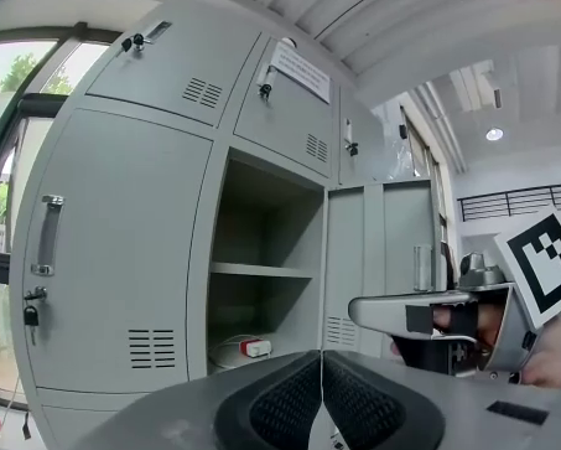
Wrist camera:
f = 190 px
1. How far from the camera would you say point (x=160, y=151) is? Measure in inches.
11.2
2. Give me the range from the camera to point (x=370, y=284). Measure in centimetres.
33.7
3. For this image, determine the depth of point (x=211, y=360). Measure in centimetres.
33.3
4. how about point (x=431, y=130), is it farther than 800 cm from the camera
No.
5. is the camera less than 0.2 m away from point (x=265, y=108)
No.
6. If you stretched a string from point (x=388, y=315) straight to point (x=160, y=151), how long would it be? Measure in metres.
0.373
